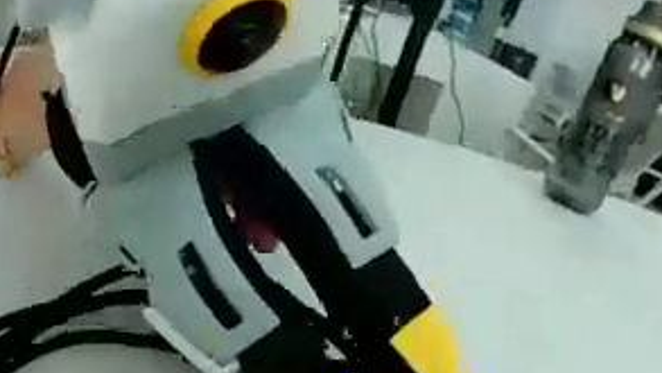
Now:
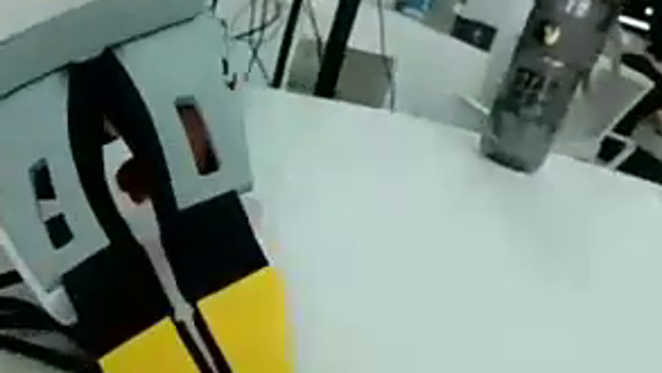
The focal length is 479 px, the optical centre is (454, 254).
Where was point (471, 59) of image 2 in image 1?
[517, 90]
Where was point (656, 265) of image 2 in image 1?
out of view
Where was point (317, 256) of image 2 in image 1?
[434, 287]
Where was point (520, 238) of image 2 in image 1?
[587, 278]
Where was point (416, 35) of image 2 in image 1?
[465, 60]
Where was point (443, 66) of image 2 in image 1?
[495, 97]
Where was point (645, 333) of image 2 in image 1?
out of view
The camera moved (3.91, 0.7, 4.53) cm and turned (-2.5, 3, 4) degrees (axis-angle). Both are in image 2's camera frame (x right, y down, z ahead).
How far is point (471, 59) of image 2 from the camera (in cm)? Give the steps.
Match in image 1: (517, 90)
Lens distortion: too large to triangulate
Estimated depth ≈ 199.0 cm
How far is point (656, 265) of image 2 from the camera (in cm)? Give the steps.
Match in image 1: out of view, so can't triangulate
Estimated depth ≈ 37.3 cm
